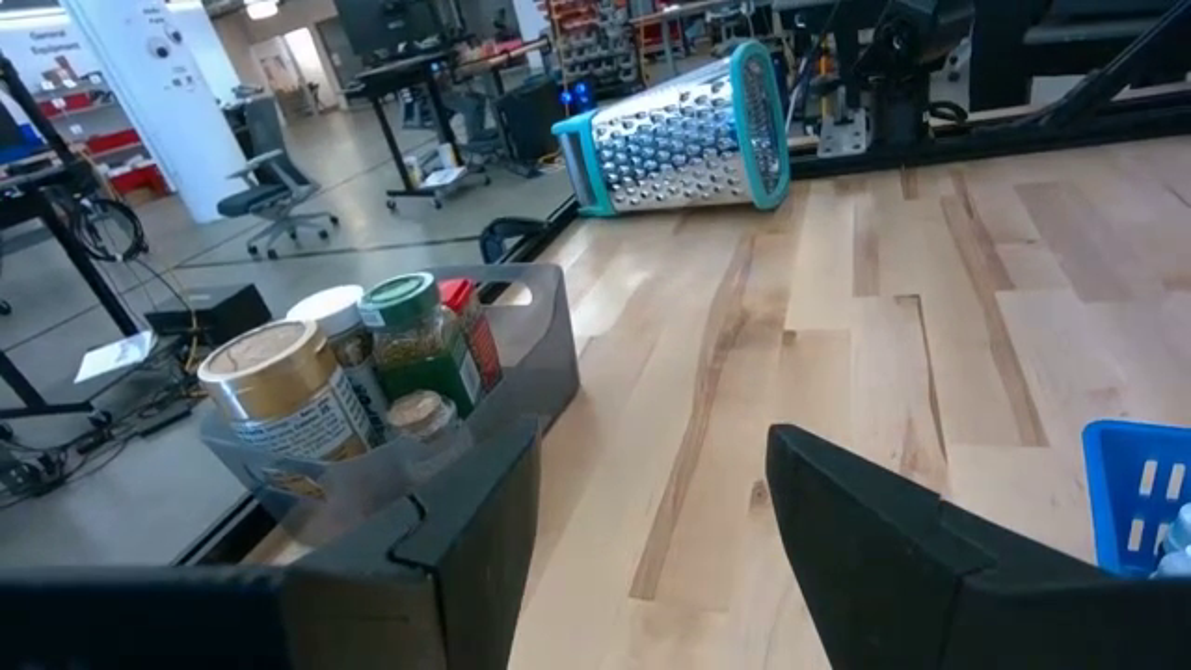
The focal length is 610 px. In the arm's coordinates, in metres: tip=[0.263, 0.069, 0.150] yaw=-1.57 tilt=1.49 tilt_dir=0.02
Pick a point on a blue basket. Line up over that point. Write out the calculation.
Blue basket: at (1145, 494)
Where the gripper would land: below the image
Offset right in the image ≈ 0.161 m
Offset up in the image ≈ 0.078 m
Image right, in the arm's axes = (cos(yaw), sin(yaw)) = (cos(-1.57), sin(-1.57)) = (0.001, -1.000)
Image up, in the arm's axes = (-sin(yaw), cos(yaw)) = (1.000, 0.001)
Move = offset right × image right + offset up × image up = 0.161 × (0.001, -1.000) + 0.078 × (1.000, 0.001) = (0.078, -0.161) m
Goal = tip + move = (0.263, 0.069) + (0.078, -0.161) = (0.341, -0.092) m
Distance to move = √(0.078² + (-0.161)²) = 0.179 m
Lined up before the move (within 0.02 m)? 0.179 ≥ 0.02, so no
